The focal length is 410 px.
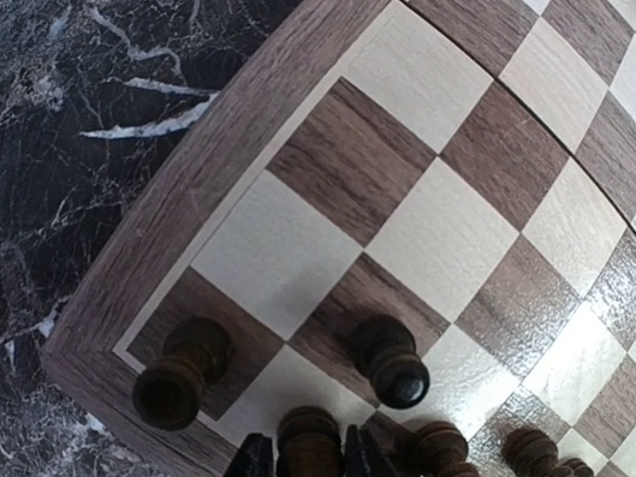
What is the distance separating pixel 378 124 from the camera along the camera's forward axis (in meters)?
0.10

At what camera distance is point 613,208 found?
10.2 centimetres

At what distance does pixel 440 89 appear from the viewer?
3.82 inches

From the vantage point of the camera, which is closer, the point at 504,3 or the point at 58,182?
the point at 504,3

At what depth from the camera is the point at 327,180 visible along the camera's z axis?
0.320ft

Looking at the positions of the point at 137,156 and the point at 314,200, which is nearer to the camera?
the point at 314,200

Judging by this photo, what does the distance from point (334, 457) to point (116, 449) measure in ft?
0.31

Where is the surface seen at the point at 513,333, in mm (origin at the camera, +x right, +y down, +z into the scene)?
(54, 26, 103)

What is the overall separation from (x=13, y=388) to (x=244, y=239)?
118mm

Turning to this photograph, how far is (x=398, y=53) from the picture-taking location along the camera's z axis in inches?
3.78

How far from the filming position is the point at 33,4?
0.11m

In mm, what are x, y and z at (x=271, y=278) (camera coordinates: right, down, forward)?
(-11, 10, 99)

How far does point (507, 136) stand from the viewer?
0.10m

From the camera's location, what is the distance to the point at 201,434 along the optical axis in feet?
0.33

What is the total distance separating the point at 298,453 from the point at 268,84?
0.283 feet

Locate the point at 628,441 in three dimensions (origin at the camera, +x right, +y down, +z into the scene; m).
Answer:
(0.114, 0.074, 0.109)

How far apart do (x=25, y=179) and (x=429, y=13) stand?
139 millimetres

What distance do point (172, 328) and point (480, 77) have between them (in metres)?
0.10

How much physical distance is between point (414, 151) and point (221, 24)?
7.5 centimetres

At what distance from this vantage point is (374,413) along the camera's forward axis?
103 mm

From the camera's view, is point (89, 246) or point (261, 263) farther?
point (89, 246)
